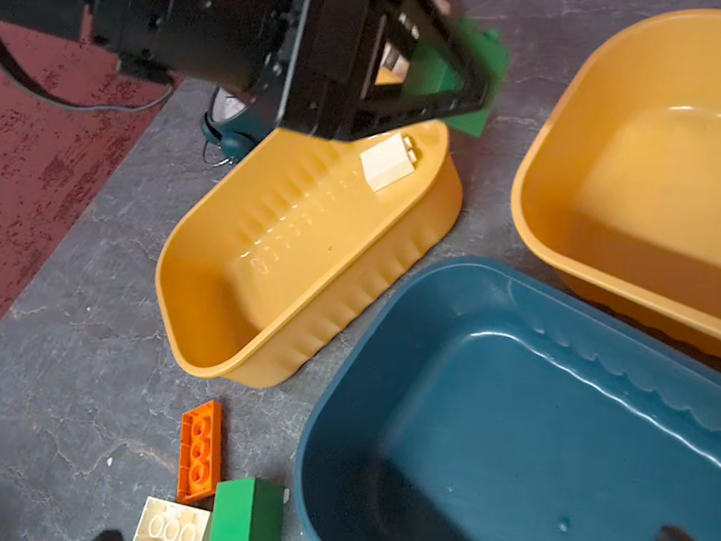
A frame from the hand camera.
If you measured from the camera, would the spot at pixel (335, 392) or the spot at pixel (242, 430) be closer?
The spot at pixel (335, 392)

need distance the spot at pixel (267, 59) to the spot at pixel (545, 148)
Approx. 7.2in

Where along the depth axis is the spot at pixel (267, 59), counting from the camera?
Approx. 7.3in

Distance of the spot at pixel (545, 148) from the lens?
Approx. 11.9in

